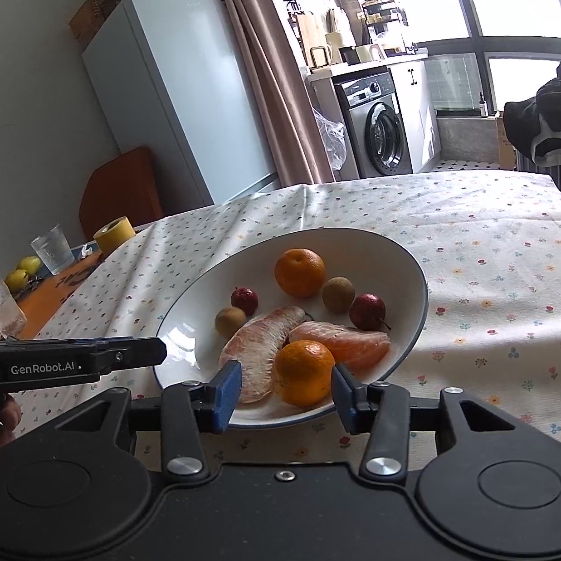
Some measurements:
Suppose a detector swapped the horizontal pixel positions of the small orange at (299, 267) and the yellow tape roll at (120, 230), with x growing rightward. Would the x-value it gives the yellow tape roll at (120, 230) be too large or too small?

Too large

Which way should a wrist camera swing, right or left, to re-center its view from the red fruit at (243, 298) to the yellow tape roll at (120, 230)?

Left

